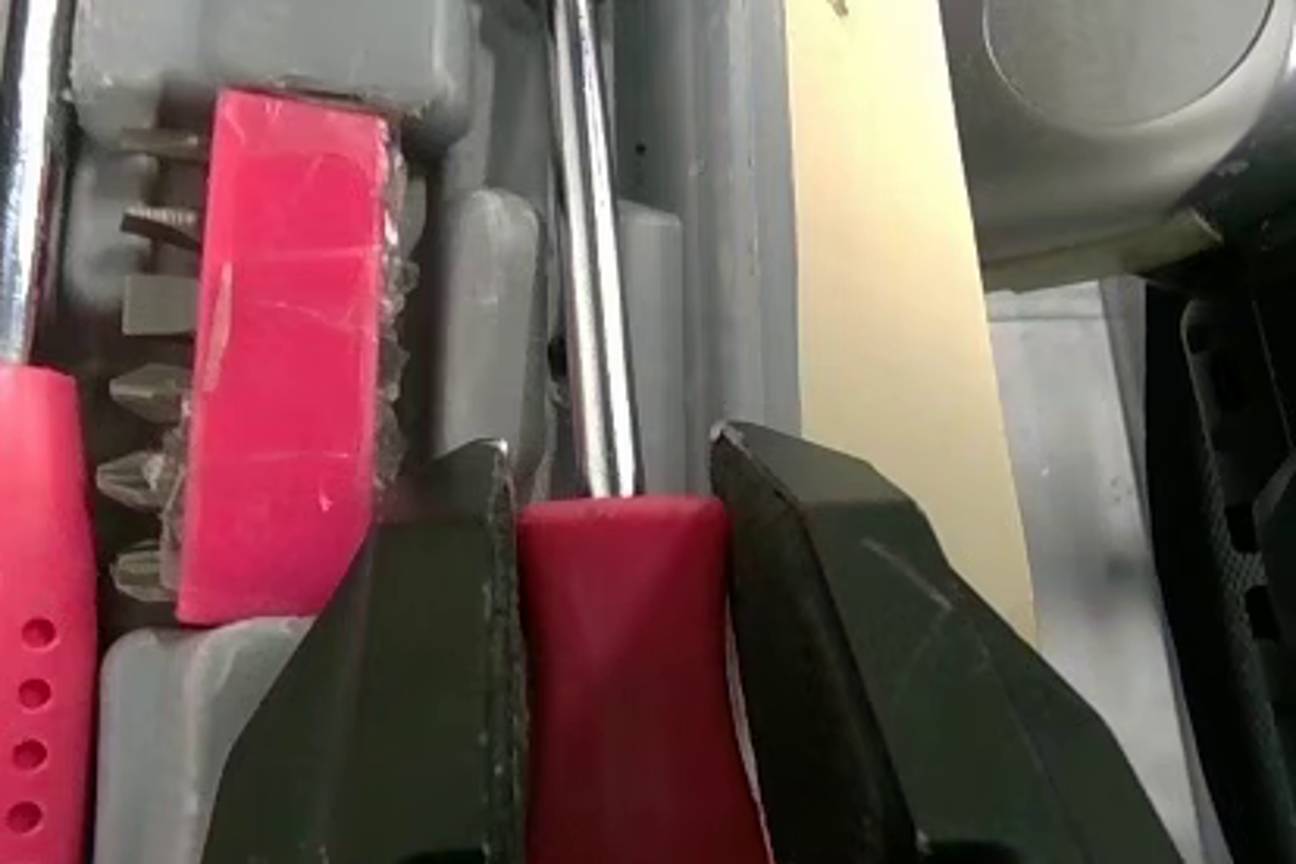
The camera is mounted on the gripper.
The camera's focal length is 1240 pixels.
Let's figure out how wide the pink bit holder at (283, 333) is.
1.6 centimeters
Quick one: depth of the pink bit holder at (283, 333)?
10.4 centimeters
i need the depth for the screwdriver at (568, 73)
11.6 centimeters
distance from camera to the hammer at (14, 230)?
10.4 centimeters
